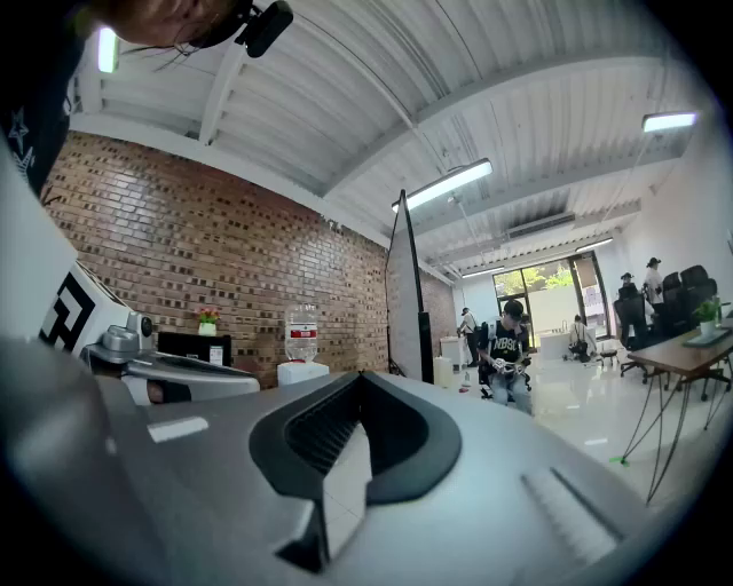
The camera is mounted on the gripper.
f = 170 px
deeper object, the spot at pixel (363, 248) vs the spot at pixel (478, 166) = the spot at pixel (363, 248)
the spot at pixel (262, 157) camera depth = 1290 millimetres
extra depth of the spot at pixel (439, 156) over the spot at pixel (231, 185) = 354 millimetres
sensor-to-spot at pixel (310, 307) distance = 1157 millimetres
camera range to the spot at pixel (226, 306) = 952 millimetres
